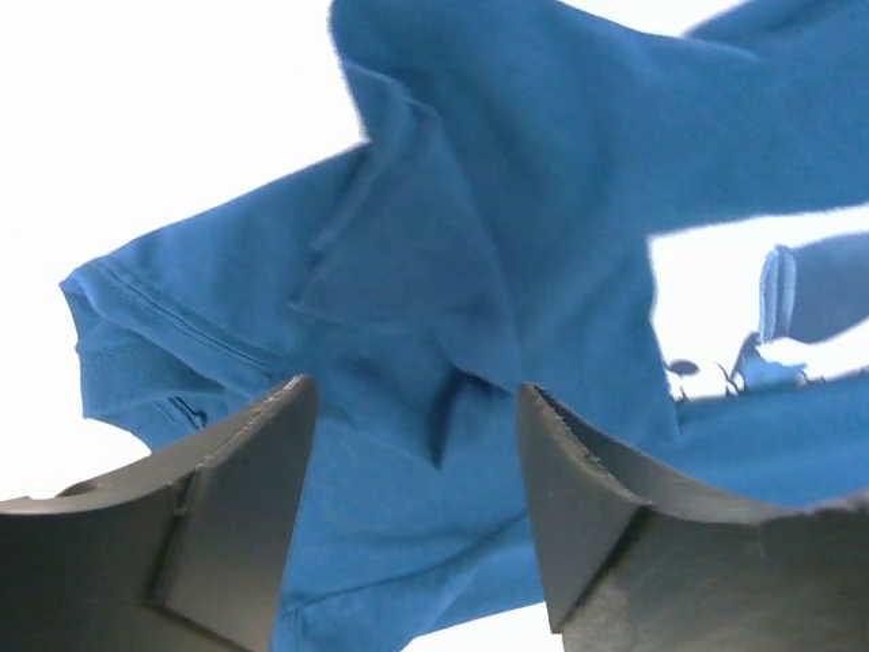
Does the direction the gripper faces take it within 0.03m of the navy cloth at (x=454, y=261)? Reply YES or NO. YES.
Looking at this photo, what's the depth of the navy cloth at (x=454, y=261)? It's roughly 0.185m from the lens.
